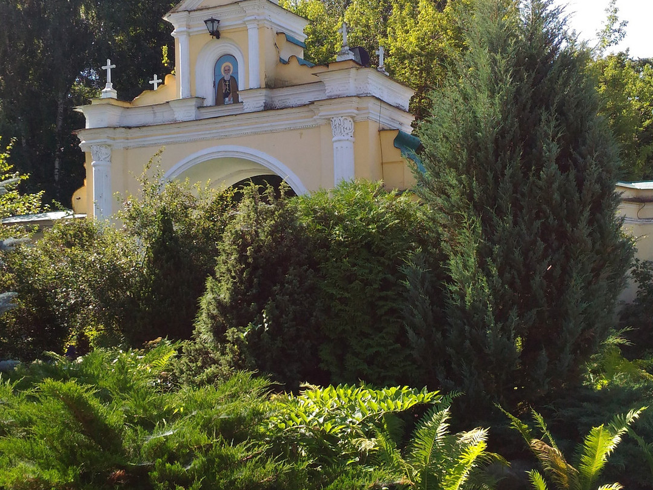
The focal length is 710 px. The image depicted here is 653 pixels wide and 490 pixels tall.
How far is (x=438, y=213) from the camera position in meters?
5.50

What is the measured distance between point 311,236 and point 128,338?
7.78 feet

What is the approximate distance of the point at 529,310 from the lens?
511 centimetres

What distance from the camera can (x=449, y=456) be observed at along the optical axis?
394 cm

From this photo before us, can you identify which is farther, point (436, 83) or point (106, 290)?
point (436, 83)

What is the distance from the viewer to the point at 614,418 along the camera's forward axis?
4534 millimetres

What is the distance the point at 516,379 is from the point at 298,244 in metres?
1.99

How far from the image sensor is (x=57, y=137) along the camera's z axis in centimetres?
2297

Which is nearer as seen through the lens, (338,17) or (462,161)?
(462,161)

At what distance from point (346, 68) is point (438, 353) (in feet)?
23.6

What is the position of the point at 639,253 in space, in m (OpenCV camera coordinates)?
(5.39, 0.14, 12.18)

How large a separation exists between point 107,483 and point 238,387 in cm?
102

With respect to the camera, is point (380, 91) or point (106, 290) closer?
point (106, 290)

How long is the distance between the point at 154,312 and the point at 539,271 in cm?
379

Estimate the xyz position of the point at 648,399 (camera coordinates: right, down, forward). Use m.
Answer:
(2.35, 1.13, 5.16)

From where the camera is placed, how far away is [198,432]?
3653 millimetres

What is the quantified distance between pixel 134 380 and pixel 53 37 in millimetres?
21139

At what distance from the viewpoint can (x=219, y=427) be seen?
378 centimetres

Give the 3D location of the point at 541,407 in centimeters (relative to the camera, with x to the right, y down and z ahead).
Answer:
(160, 121, 525)

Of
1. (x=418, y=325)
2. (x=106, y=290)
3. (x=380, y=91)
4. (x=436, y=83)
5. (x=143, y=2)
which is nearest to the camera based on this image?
(x=418, y=325)

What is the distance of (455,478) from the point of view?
11.9 ft

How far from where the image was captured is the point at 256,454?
3.74 metres

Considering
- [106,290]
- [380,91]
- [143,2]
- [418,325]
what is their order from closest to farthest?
[418,325] < [106,290] < [380,91] < [143,2]
